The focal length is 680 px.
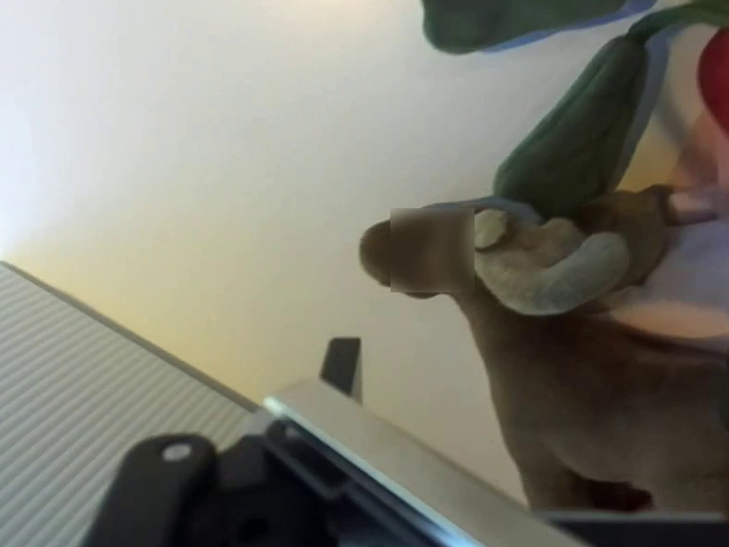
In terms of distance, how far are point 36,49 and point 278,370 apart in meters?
0.211

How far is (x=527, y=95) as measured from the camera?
0.289 meters

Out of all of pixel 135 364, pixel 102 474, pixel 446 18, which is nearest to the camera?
pixel 446 18

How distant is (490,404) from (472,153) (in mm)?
141

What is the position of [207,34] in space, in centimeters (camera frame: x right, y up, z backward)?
(-7.3, 11.2, -32.4)

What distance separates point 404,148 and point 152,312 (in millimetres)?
191

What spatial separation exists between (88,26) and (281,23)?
0.337 ft

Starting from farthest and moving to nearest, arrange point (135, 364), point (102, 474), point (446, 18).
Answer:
point (135, 364)
point (102, 474)
point (446, 18)

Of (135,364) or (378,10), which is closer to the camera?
(378,10)

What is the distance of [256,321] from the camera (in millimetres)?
391

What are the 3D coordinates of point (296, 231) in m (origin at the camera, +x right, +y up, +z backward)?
(-0.035, 0.022, -0.356)

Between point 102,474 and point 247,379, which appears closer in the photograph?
point 102,474

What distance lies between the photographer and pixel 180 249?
1.264 feet

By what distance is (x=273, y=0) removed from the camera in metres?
0.307

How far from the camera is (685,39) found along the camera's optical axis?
0.852 ft

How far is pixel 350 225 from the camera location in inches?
13.57

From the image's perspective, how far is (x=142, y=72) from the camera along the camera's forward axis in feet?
1.129

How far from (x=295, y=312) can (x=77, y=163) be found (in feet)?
0.468

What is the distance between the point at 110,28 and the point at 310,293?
163mm

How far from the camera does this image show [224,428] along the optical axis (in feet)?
1.266

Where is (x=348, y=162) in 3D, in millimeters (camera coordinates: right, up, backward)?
(-7, 54, -330)

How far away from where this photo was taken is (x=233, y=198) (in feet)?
1.181

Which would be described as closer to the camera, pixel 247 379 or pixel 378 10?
pixel 378 10
